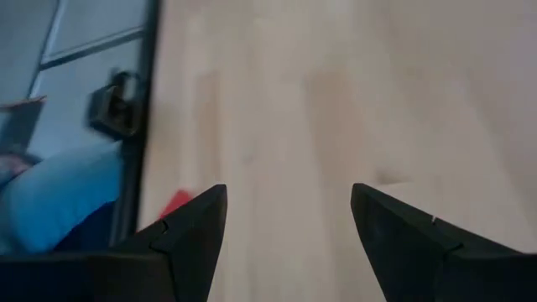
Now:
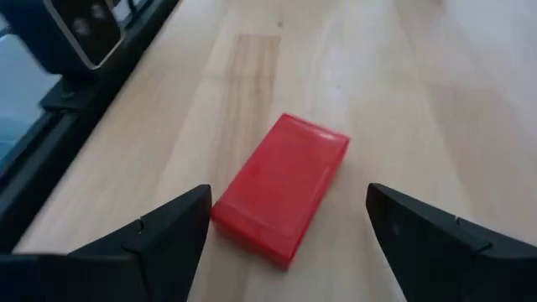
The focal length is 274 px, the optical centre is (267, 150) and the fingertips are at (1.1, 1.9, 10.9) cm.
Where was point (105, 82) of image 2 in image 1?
[138, 141]
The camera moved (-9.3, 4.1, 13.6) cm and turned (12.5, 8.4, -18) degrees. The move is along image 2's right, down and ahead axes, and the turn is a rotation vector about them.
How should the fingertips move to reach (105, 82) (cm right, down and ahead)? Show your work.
Same point in image 1: (138, 141)
Lens distortion: small
Corrected for the turn = (138, 141) rotated by (-12.5, -8.4, 18) degrees = (86, 152)
Shift in y = 152 - 82 = 70 px
Pixels from centre = 152 - 150 = 2 px
Depth = (focal length * move down - pixels from centre * move ahead) / shift = (274 * 4.1 - 2 * 13.6) / 70 = (1123.4 - 27.2) / 70 = 1096.2 / 70 = 15.7 cm
Right of the camera = (x - centre x) * depth / focal length = (105 - 267) * 15.7 / 274 = -9.3 cm
Down from the camera = (y - centre y) * depth / focal length = (82 - 150) * 15.7 / 274 = -3.9 cm
From the fingertips = (right, down, depth) - fingertips = (-9.3, -3.9, 15.7) - (1.1, 1.9, 10.9) = (-10.4, -5.8, 4.8) cm
Would closing now pinch that exact spot? no
